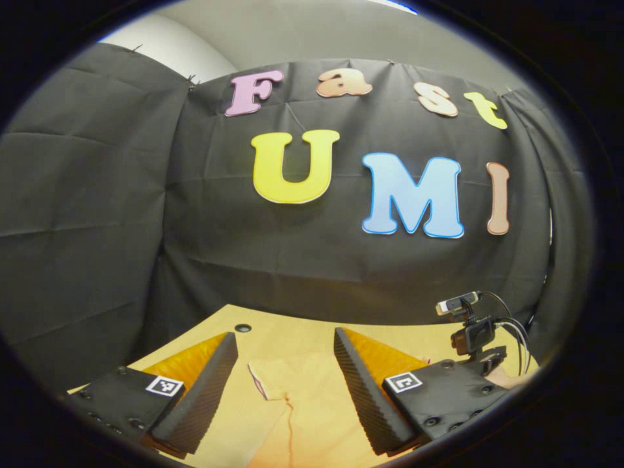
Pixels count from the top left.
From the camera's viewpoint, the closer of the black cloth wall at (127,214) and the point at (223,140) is the black cloth wall at (127,214).
